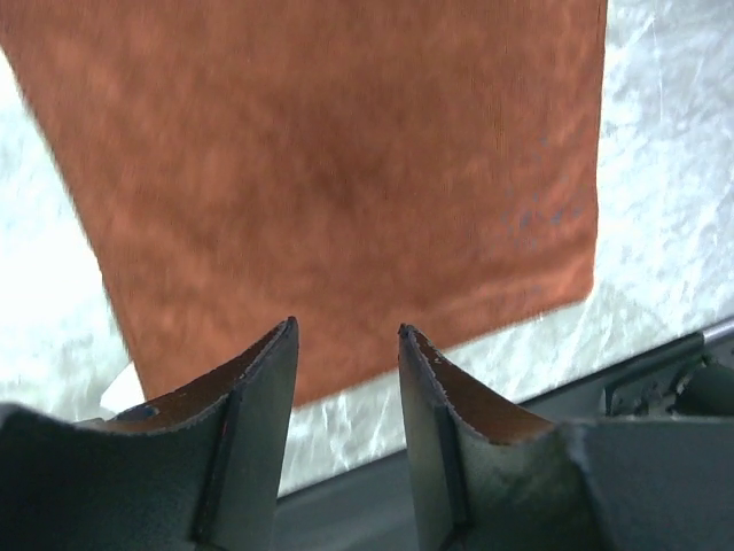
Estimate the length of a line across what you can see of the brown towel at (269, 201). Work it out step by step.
Real size ≈ 31.5 cm
Edges: (75, 201), (595, 201)
Size in the image = 595 - 75 = 520 px
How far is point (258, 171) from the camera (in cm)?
22.3
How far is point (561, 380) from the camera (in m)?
0.37
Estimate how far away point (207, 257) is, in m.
0.23
